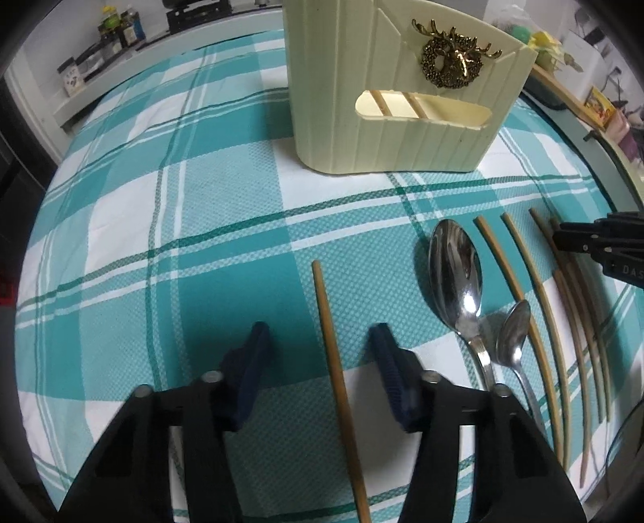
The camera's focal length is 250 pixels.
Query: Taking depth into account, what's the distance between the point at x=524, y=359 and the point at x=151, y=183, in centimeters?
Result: Approximately 30.5 centimeters
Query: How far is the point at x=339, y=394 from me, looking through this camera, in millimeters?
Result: Approximately 108 millimeters
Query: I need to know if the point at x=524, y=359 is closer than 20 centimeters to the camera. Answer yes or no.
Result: Yes
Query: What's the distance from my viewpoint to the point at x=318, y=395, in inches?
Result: Approximately 4.3 inches
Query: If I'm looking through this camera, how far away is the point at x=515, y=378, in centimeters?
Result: Approximately 10.6 centimeters
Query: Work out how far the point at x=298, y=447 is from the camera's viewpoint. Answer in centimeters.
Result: Approximately 9.7 centimeters
